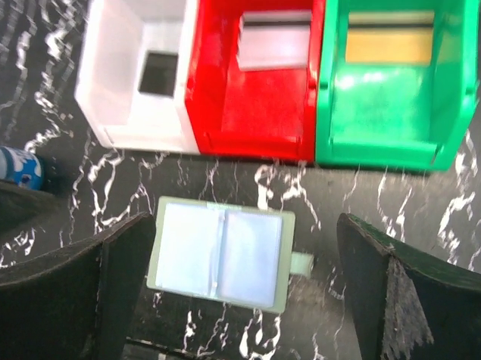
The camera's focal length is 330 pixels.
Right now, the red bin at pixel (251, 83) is 26 centimeters from the gripper tips.
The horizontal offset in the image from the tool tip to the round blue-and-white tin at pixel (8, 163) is 28 centimeters to the left.
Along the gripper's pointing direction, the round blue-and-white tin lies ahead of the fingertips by 18 centimeters.
